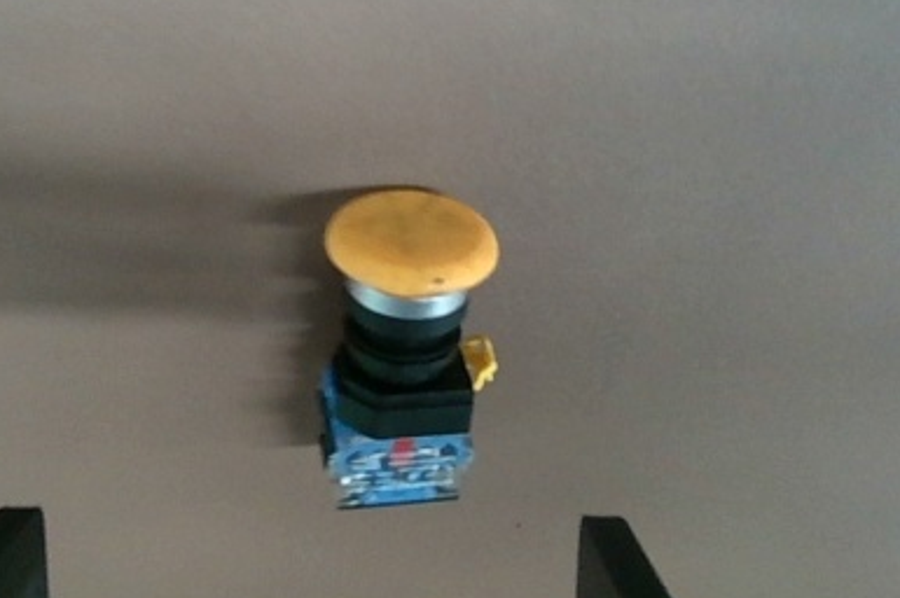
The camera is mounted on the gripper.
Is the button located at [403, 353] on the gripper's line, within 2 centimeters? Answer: No.
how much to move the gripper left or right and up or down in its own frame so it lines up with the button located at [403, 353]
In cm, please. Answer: Right by 1.8 centimeters / up by 2.8 centimeters.
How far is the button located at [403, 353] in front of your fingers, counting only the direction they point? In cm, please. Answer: 4.7 centimeters.
